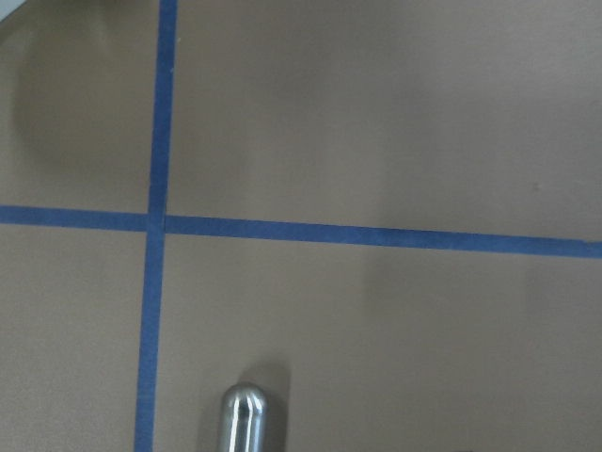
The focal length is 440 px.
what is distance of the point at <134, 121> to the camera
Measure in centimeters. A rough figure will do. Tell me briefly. The point at <134, 121> is at a depth of 23 cm.
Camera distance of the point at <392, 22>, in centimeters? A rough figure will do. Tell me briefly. In this image, the depth of the point at <392, 22> is roughly 24 cm.
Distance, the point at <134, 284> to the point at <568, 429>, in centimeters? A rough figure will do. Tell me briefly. The 3D distance between the point at <134, 284> and the point at <568, 429> comes to 25 cm.
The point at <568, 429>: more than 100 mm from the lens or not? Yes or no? yes
